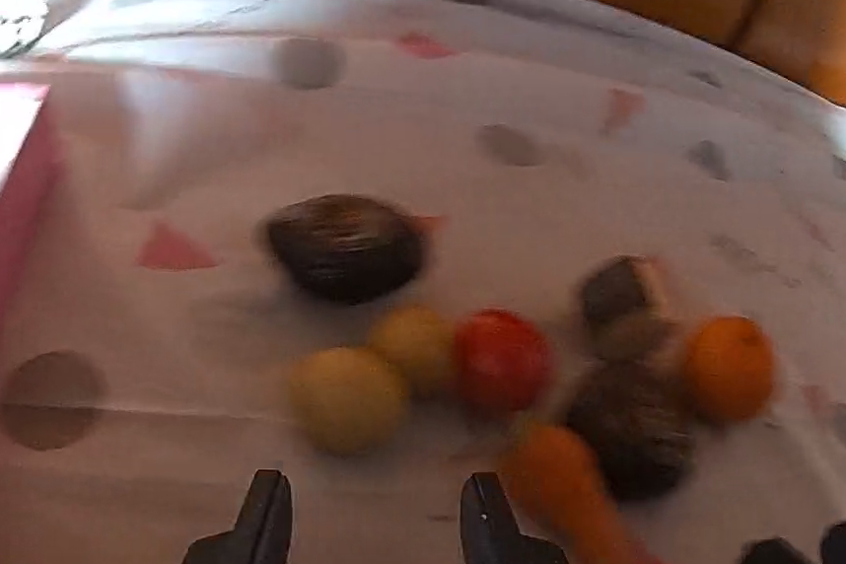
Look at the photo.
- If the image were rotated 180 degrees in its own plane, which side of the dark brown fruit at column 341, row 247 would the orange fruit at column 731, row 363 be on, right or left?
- left
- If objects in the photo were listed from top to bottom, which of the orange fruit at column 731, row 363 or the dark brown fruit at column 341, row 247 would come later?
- the orange fruit
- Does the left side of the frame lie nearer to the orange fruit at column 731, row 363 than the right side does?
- no
